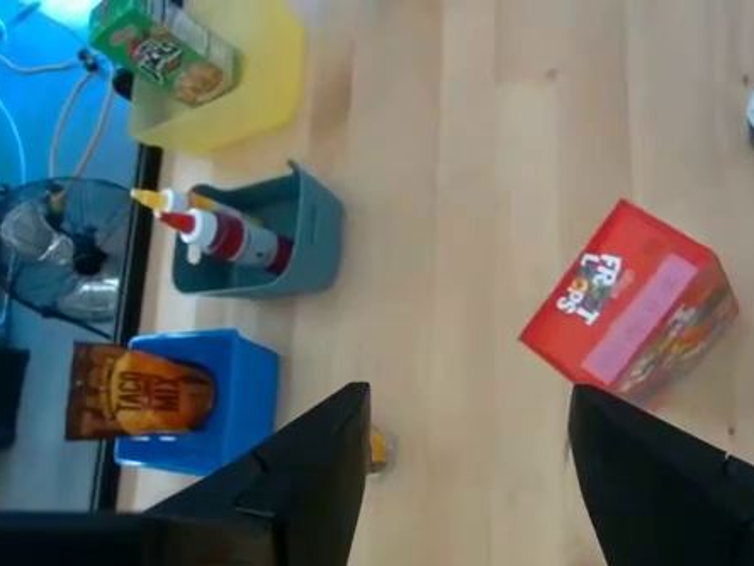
[request] State the lateral offset of the red squeeze bottle with respect to the gripper tips.
[reply] Left 6.2 in
[request] how far is the blue tray at pixel (240, 364) away from the gripper tips
[reply] Roughly 13.7 in
[request] so is the brown Taco Mix packet left of the tool tip or what
Answer yes or no.
[reply] Yes
[request] Would the gripper still be short of the red squeeze bottle after advancing 28 in in the direction it points? Answer yes or no.
[reply] No
[request] Project the fingertip-to-brown Taco Mix packet vector onto the approach axis: how long is it?
[reply] Roughly 12.3 in
